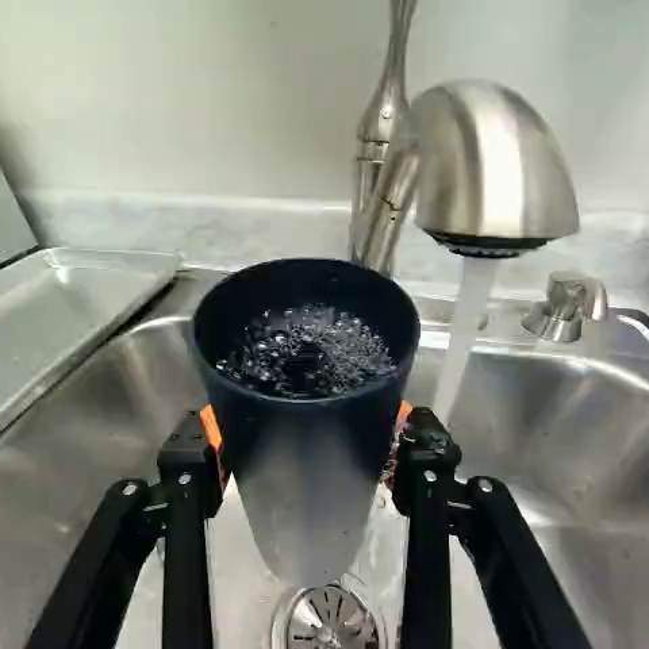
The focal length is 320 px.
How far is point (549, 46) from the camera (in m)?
0.291
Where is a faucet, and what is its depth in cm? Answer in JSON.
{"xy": [471, 152], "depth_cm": 10.9}
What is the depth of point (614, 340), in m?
0.322
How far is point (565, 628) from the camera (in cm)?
7.6
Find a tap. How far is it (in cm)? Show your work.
Pixel: (576, 296)
Edges: (551, 339), (589, 277)
Size in the image = sqrt((589 - 551)^2 + (339 - 277)^2) = 73 px
True size: about 6.9 cm
Distance from the camera = focal length * true size / size in the image = 320 * 6.9 / 73 = 30.2 cm
